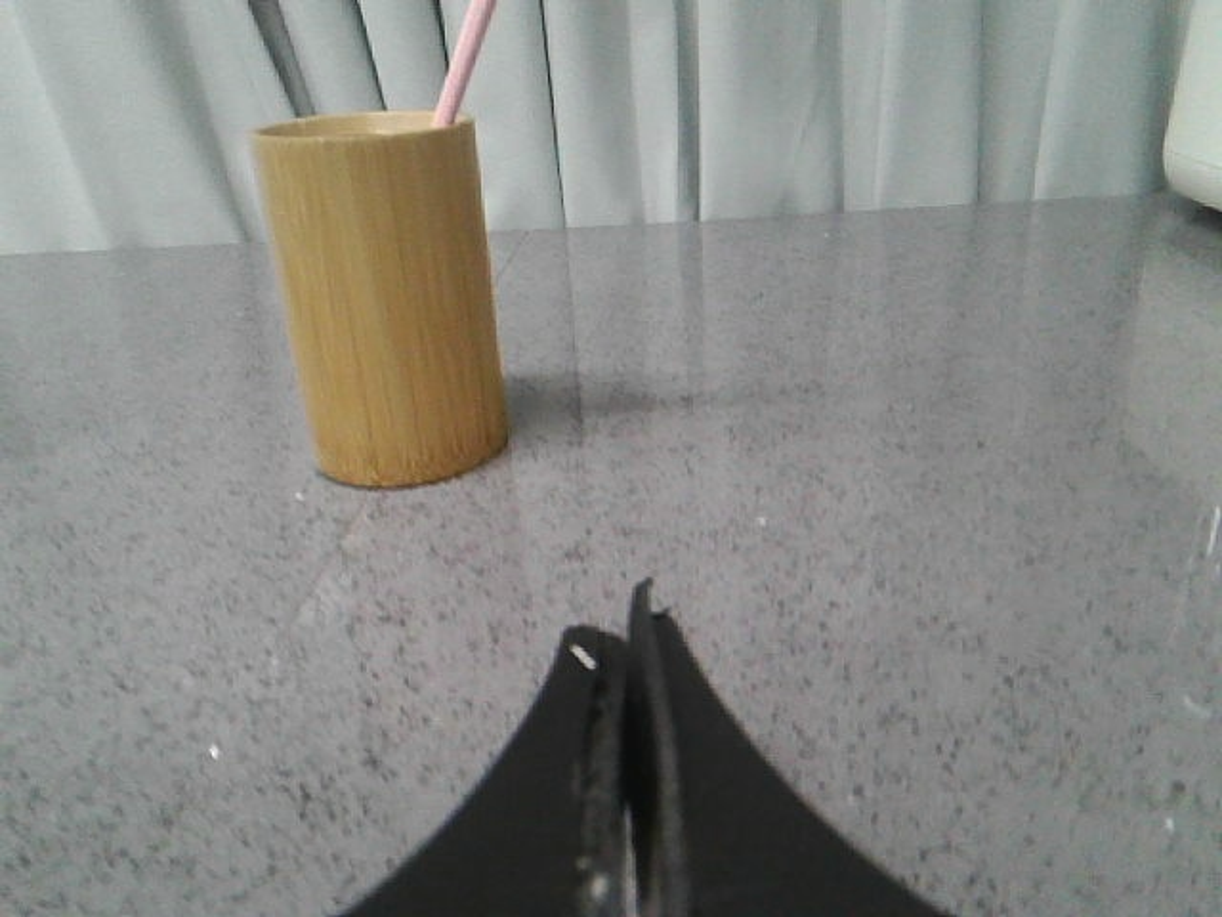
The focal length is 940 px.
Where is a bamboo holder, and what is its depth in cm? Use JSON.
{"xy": [371, 195], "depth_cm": 31.9}
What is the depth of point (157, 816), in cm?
22.5
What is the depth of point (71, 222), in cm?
78.3
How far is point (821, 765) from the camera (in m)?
0.224
